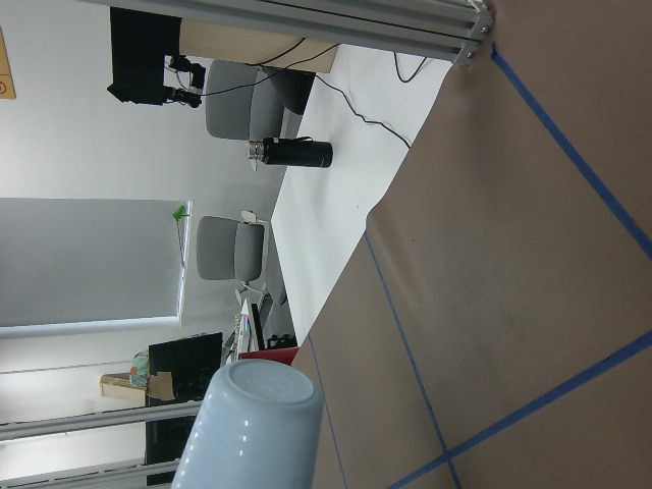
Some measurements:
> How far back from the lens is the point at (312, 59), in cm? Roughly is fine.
That's 123 centimetres.
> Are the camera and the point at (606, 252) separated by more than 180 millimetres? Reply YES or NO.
YES
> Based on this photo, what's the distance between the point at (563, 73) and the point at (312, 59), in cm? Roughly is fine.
The distance is about 88 centimetres.
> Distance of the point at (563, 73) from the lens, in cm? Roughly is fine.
About 46 centimetres.
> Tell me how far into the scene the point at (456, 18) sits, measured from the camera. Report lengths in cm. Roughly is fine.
I'd estimate 53 centimetres.
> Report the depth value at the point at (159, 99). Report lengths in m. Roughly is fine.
It's 1.23 metres away.
